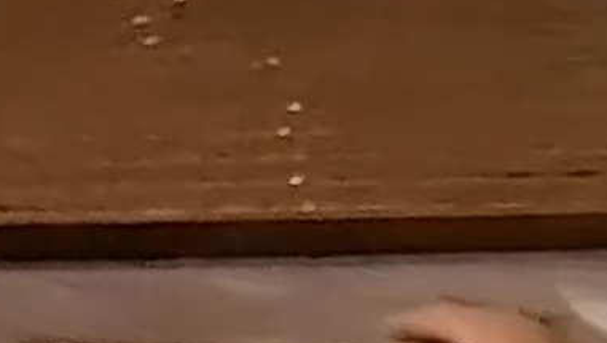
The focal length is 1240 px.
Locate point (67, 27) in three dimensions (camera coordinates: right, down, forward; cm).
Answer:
(-13.7, -8.3, 71.0)

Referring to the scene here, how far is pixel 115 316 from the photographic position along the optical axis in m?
0.695

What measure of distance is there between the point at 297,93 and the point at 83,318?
173 mm

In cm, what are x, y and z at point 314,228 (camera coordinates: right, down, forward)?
(0.6, 3.2, 70.1)

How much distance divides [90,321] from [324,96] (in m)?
0.181

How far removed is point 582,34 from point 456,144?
0.324ft

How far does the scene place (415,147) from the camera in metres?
0.681

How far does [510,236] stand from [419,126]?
80 mm

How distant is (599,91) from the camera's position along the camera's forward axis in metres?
0.685

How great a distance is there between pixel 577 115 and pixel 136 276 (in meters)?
0.262

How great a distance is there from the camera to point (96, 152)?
2.230 feet

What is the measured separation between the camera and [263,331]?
699 millimetres

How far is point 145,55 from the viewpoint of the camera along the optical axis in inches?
27.75

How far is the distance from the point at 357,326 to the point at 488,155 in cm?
12.0

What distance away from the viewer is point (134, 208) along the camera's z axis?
0.666 meters

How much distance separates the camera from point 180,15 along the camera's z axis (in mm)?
717

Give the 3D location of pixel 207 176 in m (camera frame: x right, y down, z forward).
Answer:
(-0.052, 0.003, 0.672)

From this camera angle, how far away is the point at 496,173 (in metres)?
0.675
